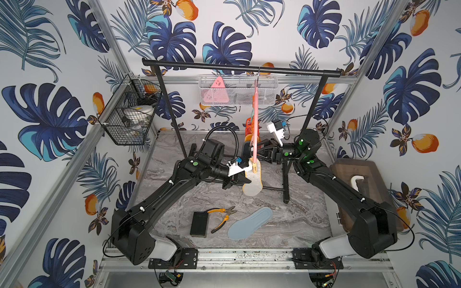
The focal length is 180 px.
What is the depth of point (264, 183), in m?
1.00
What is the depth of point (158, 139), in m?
1.22
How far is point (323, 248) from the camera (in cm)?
64.0
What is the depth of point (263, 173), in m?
1.05
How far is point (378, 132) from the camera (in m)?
0.83
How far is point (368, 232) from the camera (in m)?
0.42
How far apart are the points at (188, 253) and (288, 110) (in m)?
0.96
